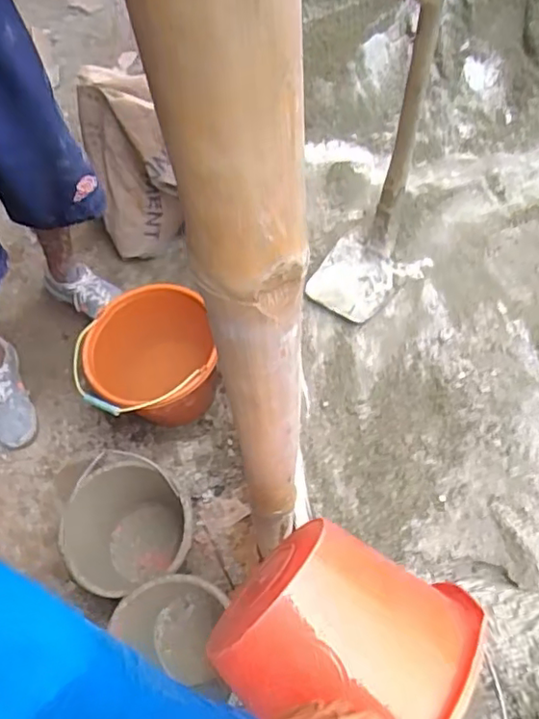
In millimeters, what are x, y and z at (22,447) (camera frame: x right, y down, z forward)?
(-538, 192, 1328)

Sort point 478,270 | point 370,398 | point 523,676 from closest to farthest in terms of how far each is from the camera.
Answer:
point 523,676
point 370,398
point 478,270

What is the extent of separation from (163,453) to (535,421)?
2.408 ft

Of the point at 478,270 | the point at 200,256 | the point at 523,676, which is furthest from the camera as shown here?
the point at 478,270

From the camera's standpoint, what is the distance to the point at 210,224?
0.274 metres

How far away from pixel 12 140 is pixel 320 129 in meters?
0.822

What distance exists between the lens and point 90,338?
125.7cm

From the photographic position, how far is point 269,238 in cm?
27.9

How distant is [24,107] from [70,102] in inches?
46.21

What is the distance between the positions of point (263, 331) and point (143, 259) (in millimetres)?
1254

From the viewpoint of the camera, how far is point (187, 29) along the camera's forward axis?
0.631 ft

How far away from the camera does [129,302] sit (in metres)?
1.249

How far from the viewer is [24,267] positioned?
1.598 metres

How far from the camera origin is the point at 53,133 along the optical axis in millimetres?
982

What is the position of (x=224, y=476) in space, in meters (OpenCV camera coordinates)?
(-0.092, 0.243, 1.252)

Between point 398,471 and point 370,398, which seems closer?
point 398,471

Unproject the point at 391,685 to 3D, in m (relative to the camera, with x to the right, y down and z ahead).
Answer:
(0.095, 0.255, 0.460)

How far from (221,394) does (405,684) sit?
0.940 metres

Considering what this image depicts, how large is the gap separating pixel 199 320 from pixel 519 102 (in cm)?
101.4

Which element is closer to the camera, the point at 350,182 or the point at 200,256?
the point at 200,256

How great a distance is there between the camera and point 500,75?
1.618 metres

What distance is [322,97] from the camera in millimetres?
1485

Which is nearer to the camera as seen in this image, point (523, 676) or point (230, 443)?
point (523, 676)
